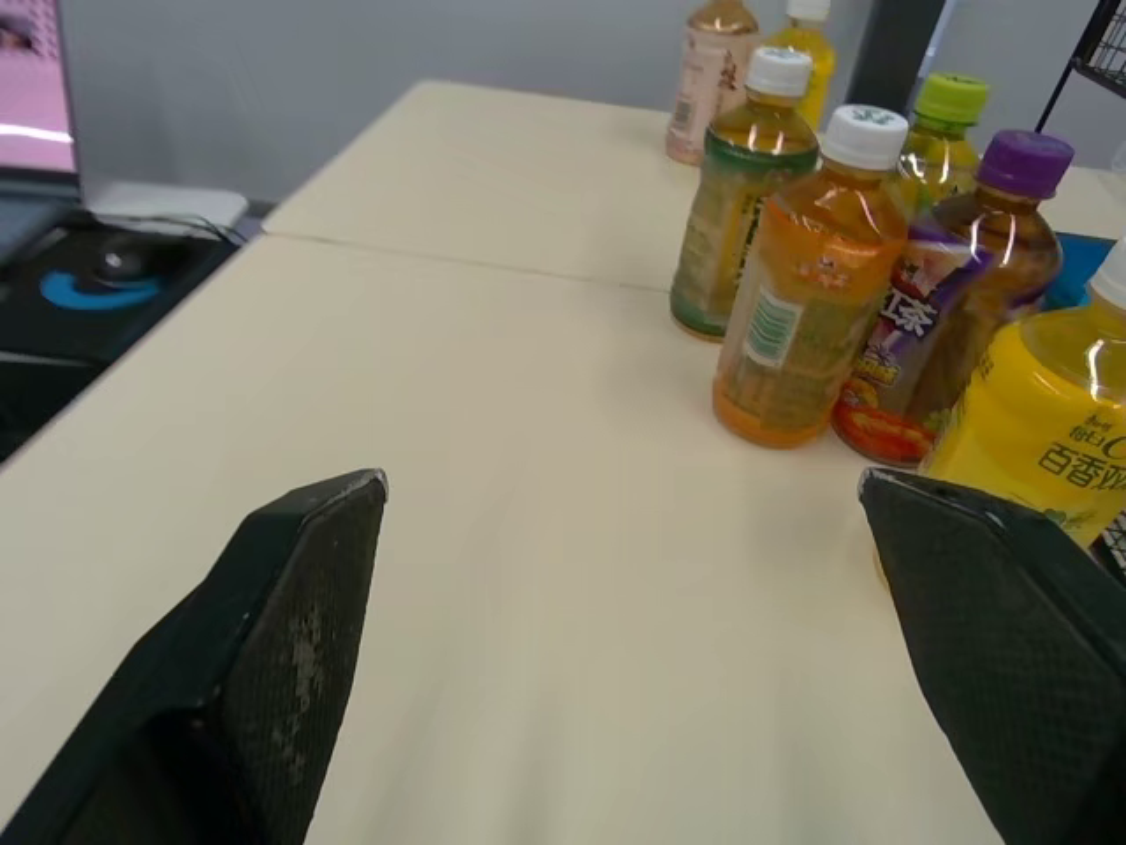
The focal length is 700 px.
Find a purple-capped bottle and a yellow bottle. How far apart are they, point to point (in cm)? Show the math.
Purple-capped bottle: at (982, 256), depth ≈ 27.2 cm
Yellow bottle: at (1033, 439), depth ≈ 21.4 cm
Offset in the image plane ≈ 7.4 cm
Depth offset = 27.2 − 21.4 = 5.8 cm
Straight-line distance = √(offset in the image plane² + depth offset²) = √(7.4² + 5.8²) = 9.4 cm
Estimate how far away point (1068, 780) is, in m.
0.06
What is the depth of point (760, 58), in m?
0.33
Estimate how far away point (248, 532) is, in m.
0.07
